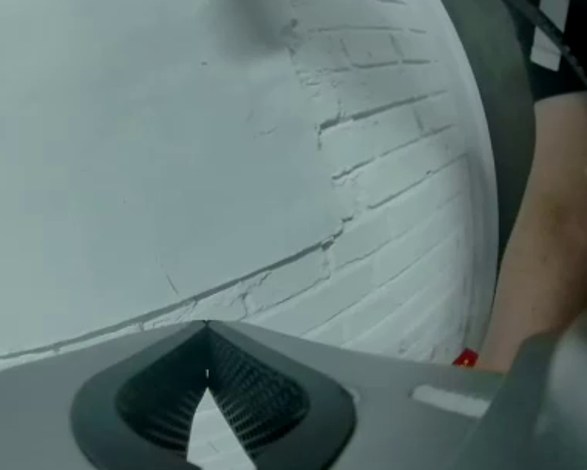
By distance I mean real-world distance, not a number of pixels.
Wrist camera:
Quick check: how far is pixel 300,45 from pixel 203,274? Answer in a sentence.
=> Taking depth into account, pixel 300,45 and pixel 203,274 are 11.5 inches apart.
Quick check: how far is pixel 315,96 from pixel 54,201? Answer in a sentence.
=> Taking depth into account, pixel 315,96 and pixel 54,201 are 12.3 inches apart.
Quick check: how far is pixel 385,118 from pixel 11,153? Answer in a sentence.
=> Taking depth into account, pixel 385,118 and pixel 11,153 are 18.5 inches apart.
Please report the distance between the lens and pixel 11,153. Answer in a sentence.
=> The depth of pixel 11,153 is 4.4 inches.
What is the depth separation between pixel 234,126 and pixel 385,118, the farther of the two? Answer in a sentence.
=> Pixel 385,118 is farther from the camera than pixel 234,126 by 4.1 inches.
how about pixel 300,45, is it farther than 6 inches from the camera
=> yes
